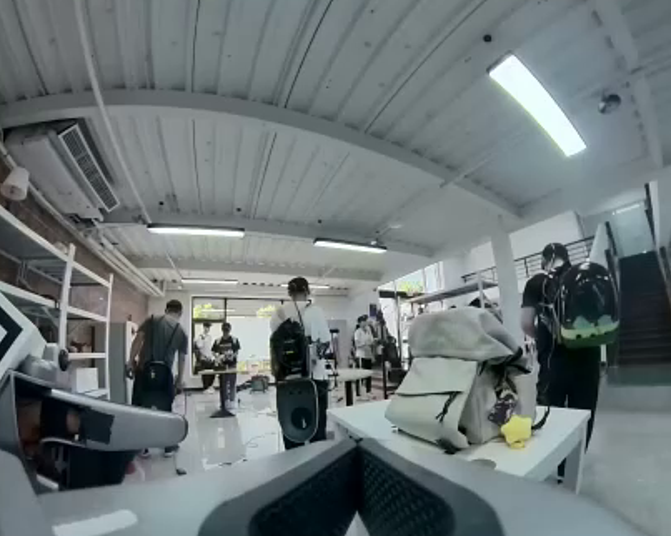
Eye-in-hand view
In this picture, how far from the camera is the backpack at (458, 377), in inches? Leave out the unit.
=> 20
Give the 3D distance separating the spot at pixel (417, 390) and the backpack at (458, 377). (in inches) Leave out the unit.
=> 5
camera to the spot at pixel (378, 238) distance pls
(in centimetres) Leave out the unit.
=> 417
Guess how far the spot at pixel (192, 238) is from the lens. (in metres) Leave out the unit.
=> 3.90
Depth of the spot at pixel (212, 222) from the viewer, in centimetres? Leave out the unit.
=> 336
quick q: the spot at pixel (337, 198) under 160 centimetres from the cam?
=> No
